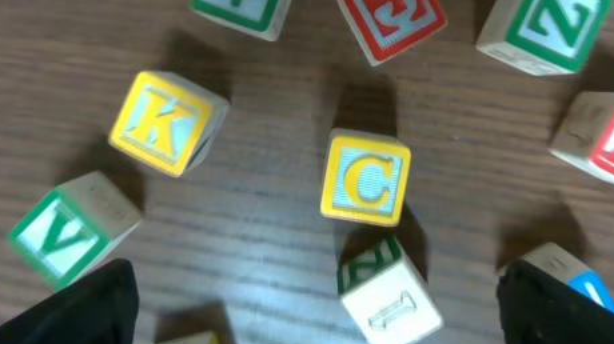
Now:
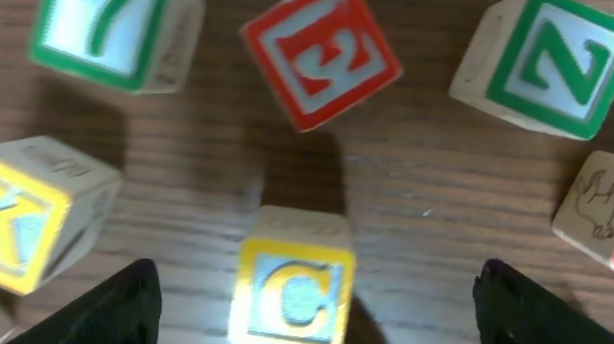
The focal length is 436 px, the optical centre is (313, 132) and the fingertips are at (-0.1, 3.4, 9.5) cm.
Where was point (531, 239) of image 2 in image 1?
[534, 158]
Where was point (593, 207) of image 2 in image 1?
[578, 127]
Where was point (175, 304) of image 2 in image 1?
[269, 205]
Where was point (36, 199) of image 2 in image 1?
[188, 107]
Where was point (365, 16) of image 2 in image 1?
out of view
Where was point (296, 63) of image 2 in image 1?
[376, 14]
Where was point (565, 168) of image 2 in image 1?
[559, 105]
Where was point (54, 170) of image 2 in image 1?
[197, 89]
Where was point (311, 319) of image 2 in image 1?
[379, 197]
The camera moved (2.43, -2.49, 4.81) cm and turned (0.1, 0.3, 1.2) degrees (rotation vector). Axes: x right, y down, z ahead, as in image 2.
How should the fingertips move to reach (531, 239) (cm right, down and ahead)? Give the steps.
Match in image 1: (534, 158)
Lens distortion: small
Corrected for the turn = (534, 158) rotated by (-0.1, -0.3, -1.2) degrees = (532, 154)
Parallax in y = 154 - 239 = -85 px
Pixels from centre = 154 - 132 = 22 px
Depth = (focal length * move down - pixels from centre * move ahead) / parallax = (436 * (-2.49) - 22 * 4.81) / (-85) = (-1085.64 - 105.82) / (-85) = -1191.46 / (-85) = 14.0 cm
Right of the camera = (x - centre x) * depth / focal length = (531 - 313) * 14.0 / 436 = 7.0 cm
Down from the camera = (y - centre y) * depth / focal length = (239 - 132) * 14.0 / 436 = 3.4 cm
From the fingertips = (right, down, depth) - fingertips = (7.0, 3.4, 14.0) - (-0.1, 3.4, 9.5) = (7.1, 0.0, 4.5) cm
Between the fingers? no
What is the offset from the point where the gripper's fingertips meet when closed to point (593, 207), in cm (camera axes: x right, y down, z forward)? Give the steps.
Match in image 1: (578, 127)
Lens distortion: small
Corrected for the turn = (578, 127) rotated by (-0.1, -0.3, -1.2) degrees = (575, 122)
Parallax in y = 122 - 207 = -85 px
Pixels from centre = 122 - 132 = -10 px
Depth = (focal length * move down - pixels from centre * move ahead) / parallax = (436 * (-2.49) - (-10) * 4.81) / (-85) = (-1085.64 - (-48.1)) / (-85) = -1037.54 / (-85) = 12.2 cm
Right of the camera = (x - centre x) * depth / focal length = (593 - 313) * 12.2 / 436 = 7.8 cm
Down from the camera = (y - centre y) * depth / focal length = (207 - 132) * 12.2 / 436 = 2.1 cm
From the fingertips = (right, down, depth) - fingertips = (7.8, 2.1, 12.2) - (-0.1, 3.4, 9.5) = (7.9, -1.3, 2.7) cm
Between the fingers? no
